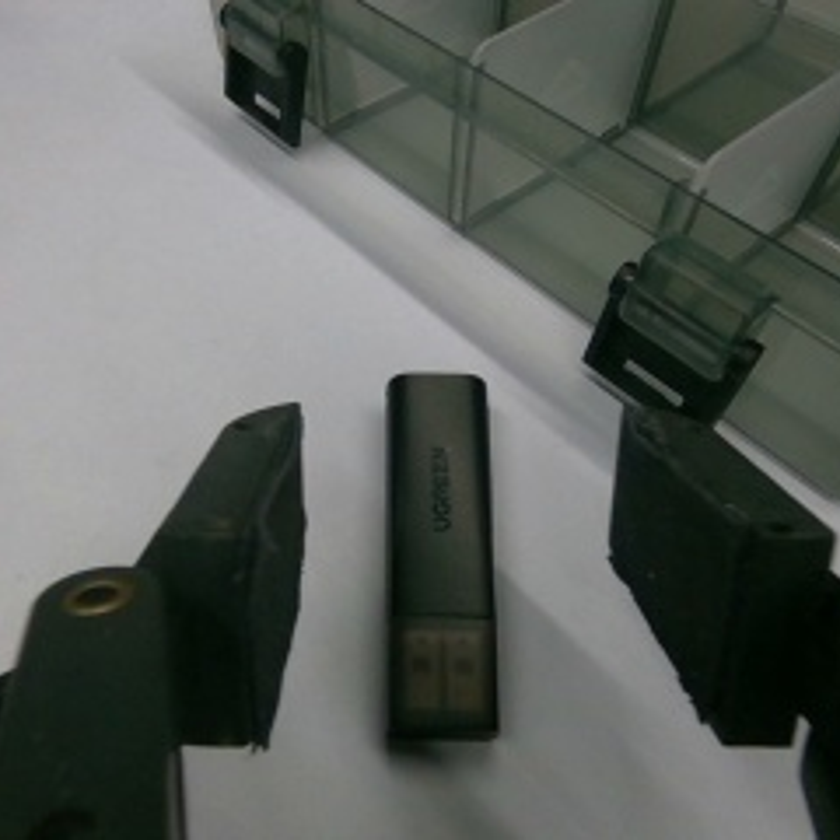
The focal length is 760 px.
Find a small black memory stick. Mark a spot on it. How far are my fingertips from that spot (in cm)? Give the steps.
Where the fingertips would meet: at (458, 463), depth ≈ 11.2 cm
Small black memory stick: at (439, 558), depth ≈ 11.7 cm
Forward = object depth - fingertip depth = 11.7 - 11.2 = 0.5 cm
Right of the fingertips ≈ -0.2 cm
Down from the fingertips ≈ 1.5 cm
Total distance = √(forward² + right² + down²) = √(0.5² + (-0.2)² + 1.5²) = 1.6 cm
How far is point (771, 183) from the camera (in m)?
0.146
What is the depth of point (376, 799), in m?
0.105
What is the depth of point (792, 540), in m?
0.066
